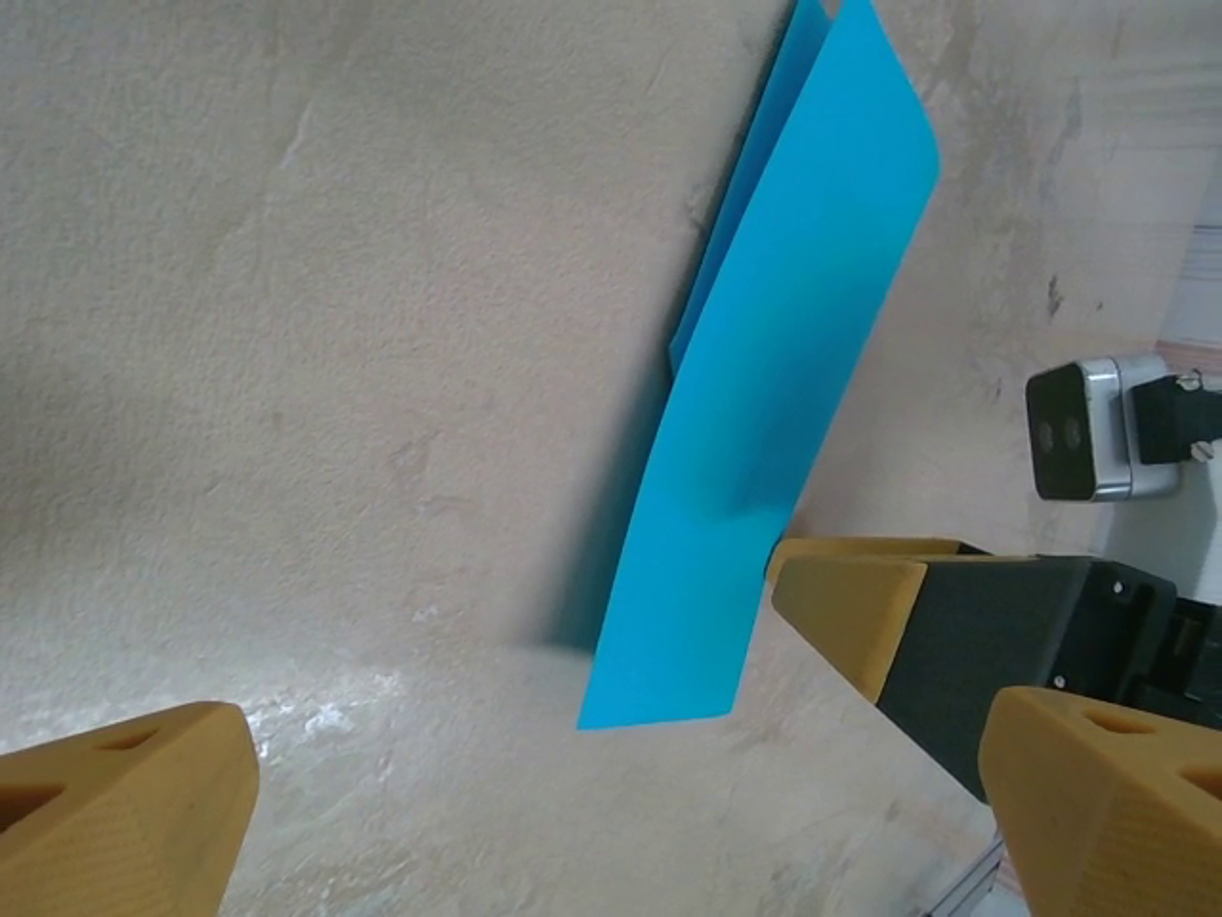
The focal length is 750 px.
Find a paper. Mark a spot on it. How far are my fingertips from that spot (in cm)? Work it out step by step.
Where the fingertips would meet: pixel (609, 725), depth: about 9.4 cm
Paper: pixel (783, 365), depth: about 22.4 cm
Ahead = object depth - fingertip depth = 22.4 - 9.4 = 13.0 cm
Right of the fingertips: about 5.4 cm
Down from the fingertips: about -6.1 cm
Distance = sqrt(ahead^2 + right^2 + down^2) = sqrt(13.0^2 + 5.4^2 + (-6.1)^2) = 15.3 cm
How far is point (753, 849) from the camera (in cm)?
31.1
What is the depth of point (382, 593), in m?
0.150
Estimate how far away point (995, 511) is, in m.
0.428
